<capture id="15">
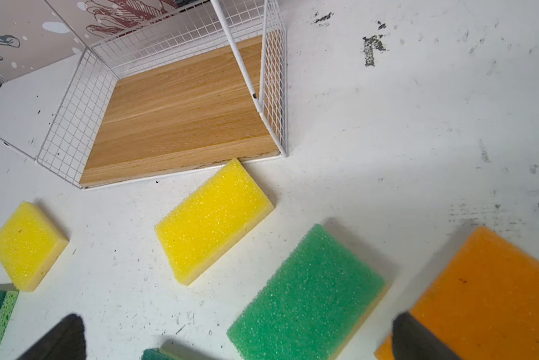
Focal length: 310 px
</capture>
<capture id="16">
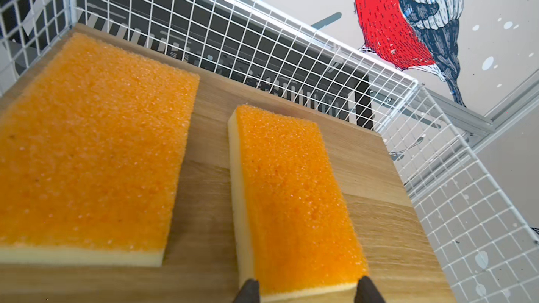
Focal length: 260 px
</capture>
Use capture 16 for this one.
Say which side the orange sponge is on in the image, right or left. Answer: left
